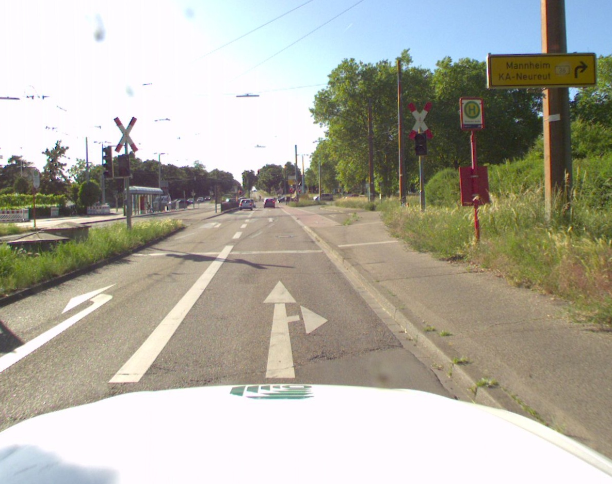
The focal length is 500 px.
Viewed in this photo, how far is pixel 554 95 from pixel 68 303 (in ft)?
249

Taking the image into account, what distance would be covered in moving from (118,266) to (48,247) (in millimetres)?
2093

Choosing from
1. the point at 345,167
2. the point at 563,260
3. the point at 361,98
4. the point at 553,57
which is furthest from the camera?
the point at 345,167

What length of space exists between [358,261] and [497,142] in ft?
179

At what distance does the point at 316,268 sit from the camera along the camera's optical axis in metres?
10.5

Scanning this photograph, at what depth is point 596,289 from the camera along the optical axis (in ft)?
17.6

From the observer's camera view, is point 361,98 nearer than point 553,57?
No

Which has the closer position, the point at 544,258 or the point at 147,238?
the point at 544,258

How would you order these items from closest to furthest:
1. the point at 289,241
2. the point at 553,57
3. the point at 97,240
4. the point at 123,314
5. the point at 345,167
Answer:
the point at 123,314
the point at 553,57
the point at 97,240
the point at 289,241
the point at 345,167

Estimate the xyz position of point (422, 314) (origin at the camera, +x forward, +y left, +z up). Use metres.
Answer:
(6.00, -1.31, -0.80)

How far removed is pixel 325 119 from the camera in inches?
2214

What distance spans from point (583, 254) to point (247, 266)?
6.72m

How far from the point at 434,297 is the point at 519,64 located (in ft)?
16.4

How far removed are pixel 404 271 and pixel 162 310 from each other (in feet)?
14.0

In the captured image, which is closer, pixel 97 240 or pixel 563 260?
pixel 563 260

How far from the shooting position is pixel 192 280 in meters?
9.08

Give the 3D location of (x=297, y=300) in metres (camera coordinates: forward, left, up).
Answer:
(7.29, 0.15, -0.81)

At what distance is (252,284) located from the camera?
8.63 m

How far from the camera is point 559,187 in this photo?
54.9 ft

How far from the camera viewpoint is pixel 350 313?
659 cm

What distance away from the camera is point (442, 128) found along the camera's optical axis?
2169 inches

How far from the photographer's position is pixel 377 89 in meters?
52.2

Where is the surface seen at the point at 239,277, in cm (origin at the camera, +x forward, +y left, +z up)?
(940, 127, -64)
